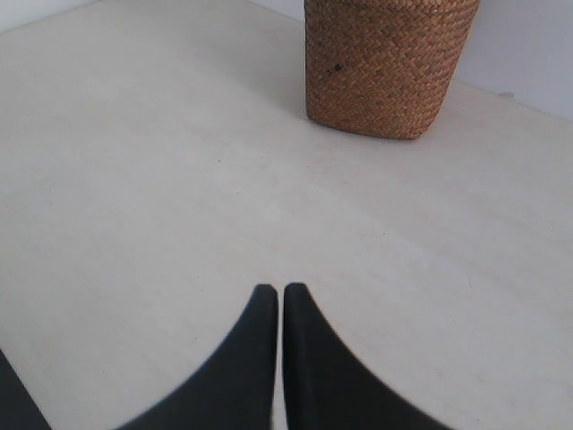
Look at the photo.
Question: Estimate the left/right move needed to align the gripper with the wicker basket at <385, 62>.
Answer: right: 117 mm

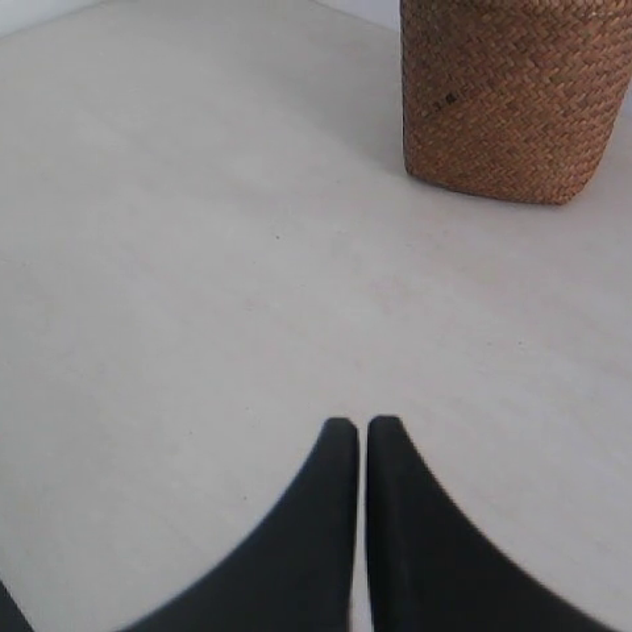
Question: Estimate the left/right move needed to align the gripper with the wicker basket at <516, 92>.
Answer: right: 117 mm

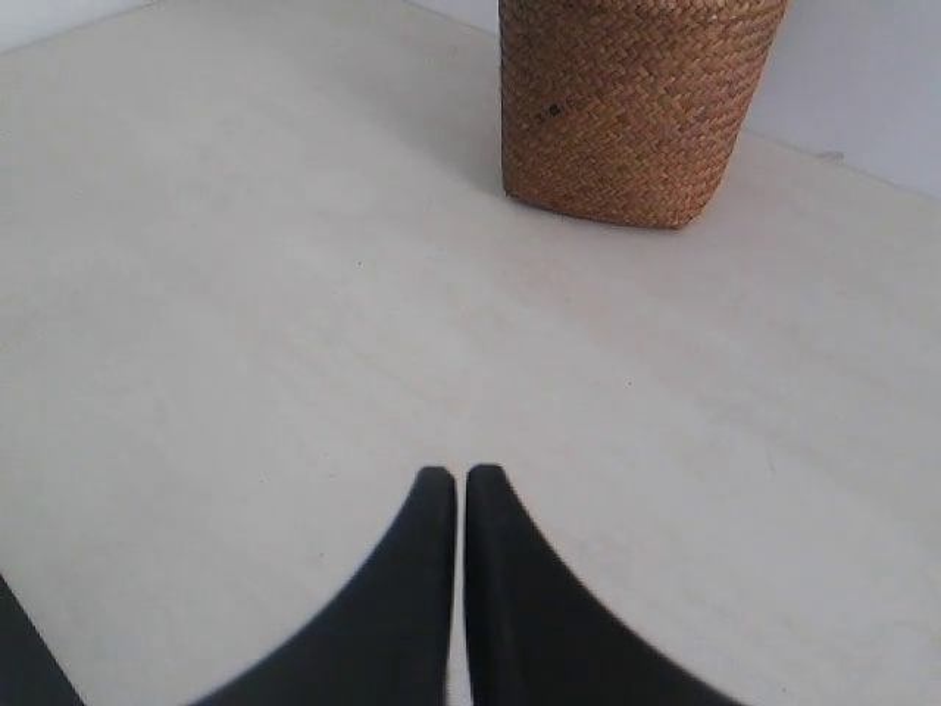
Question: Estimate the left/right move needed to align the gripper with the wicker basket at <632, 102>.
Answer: right: 117 mm

